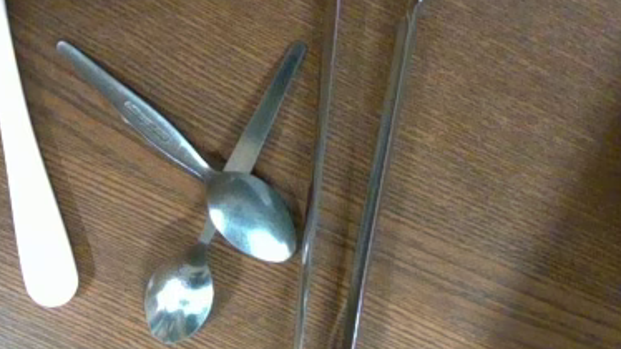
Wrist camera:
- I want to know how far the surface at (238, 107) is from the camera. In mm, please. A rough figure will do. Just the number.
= 234
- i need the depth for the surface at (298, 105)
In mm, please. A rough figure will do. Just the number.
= 236
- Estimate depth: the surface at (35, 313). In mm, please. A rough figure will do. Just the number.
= 218
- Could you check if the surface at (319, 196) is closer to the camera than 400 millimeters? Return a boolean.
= true
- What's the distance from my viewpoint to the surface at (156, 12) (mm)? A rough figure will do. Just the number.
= 235
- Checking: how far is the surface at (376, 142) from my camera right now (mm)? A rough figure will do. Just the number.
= 237
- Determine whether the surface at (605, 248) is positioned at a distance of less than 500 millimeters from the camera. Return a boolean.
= true
